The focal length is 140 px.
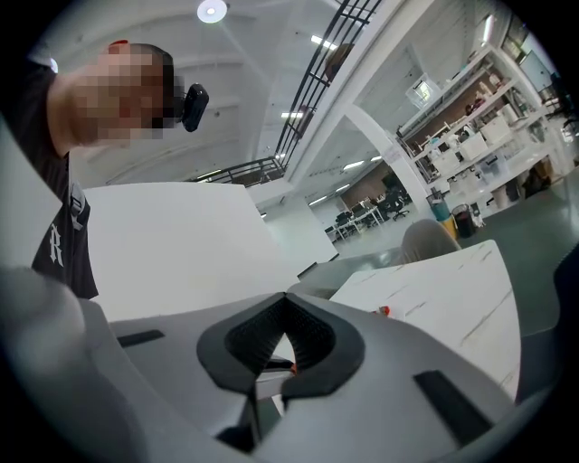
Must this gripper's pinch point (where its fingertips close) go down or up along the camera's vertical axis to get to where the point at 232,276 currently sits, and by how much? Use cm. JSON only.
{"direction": "down", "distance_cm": 37.6}

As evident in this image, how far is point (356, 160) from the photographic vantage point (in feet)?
15.579

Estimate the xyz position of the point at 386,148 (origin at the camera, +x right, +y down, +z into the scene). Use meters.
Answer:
(1.346, -1.111, 1.492)

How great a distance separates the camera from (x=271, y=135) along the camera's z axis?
5.823 meters

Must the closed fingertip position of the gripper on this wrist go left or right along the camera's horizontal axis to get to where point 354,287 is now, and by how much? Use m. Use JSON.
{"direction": "right", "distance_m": 0.324}

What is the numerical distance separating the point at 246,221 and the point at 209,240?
17.59 inches

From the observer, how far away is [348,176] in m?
5.658

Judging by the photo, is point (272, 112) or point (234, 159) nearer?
point (272, 112)

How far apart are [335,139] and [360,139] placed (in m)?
1.368

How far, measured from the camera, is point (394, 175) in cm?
506.6

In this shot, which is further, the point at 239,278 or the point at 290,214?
the point at 290,214

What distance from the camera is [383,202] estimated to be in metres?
5.257

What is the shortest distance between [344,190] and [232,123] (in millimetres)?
5608

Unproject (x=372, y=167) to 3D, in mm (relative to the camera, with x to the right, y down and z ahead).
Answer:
(3845, -2846, 5465)

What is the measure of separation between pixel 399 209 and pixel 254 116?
6097 mm

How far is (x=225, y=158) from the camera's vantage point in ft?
18.494

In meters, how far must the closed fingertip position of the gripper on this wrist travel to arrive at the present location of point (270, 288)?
1.284

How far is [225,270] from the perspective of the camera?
1.145m

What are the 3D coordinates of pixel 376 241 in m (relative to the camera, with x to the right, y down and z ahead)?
(2.794, 0.413, 3.926)

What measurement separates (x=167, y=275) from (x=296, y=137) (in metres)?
3.803

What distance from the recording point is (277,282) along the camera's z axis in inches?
52.10

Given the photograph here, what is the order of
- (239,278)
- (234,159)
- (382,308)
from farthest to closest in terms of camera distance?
(234,159), (239,278), (382,308)

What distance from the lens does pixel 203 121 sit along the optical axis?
3516 millimetres

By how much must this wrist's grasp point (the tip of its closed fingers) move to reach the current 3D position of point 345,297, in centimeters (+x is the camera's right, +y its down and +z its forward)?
(26.5, 26.6, 46.1)

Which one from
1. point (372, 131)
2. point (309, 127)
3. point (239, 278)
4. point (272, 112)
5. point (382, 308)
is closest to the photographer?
point (382, 308)

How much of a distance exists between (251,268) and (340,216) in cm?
522.8
